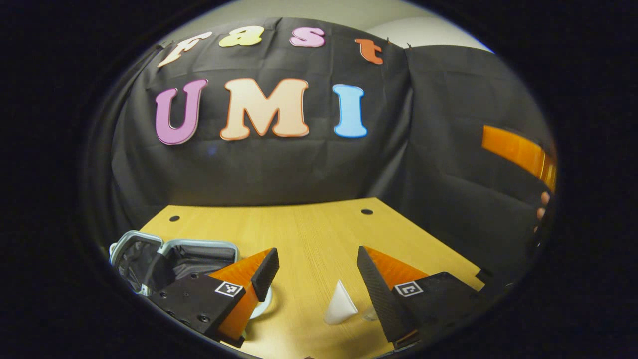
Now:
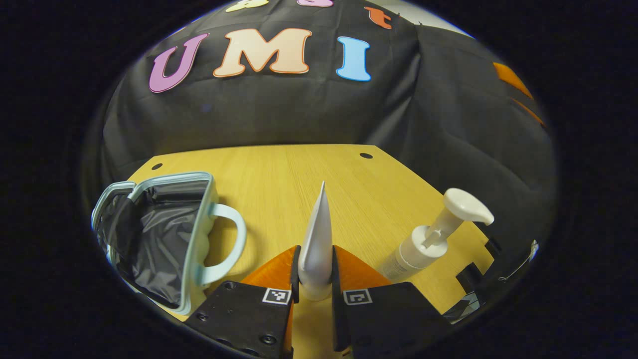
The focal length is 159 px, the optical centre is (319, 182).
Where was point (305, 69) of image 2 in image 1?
[305, 130]
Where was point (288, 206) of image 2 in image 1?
[300, 269]
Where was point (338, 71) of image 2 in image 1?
[336, 128]
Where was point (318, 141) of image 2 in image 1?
[323, 199]
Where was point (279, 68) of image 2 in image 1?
[282, 131]
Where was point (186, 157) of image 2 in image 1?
[201, 213]
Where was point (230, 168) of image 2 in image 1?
[245, 230]
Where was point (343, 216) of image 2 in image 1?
[346, 275]
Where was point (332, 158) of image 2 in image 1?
[336, 218]
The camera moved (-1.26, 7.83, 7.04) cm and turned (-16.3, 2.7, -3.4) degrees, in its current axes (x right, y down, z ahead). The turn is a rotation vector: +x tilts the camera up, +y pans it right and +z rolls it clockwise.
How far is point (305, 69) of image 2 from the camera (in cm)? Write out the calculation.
In image 1: (305, 130)
Lens distortion: too large to triangulate
Depth ≈ 45.2 cm
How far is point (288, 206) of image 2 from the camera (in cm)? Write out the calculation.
In image 1: (300, 269)
Lens distortion: too large to triangulate
Depth ≈ 31.3 cm
